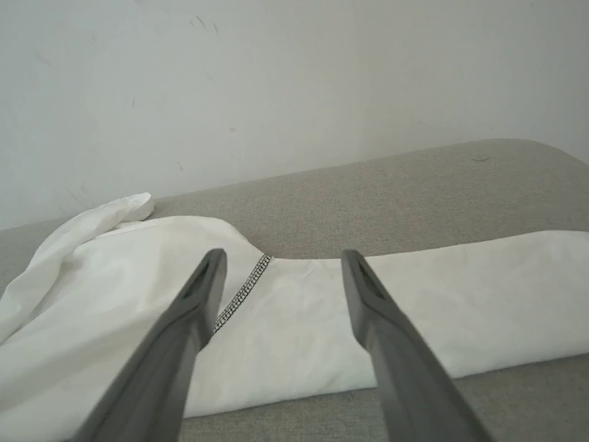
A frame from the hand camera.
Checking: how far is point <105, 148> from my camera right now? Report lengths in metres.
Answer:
0.558
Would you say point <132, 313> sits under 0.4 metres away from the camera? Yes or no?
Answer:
Yes.
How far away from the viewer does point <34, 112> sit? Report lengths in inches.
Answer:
20.4
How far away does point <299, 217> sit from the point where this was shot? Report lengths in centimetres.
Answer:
31.2
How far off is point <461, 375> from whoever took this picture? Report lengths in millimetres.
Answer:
165
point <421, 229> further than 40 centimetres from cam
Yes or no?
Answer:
No.
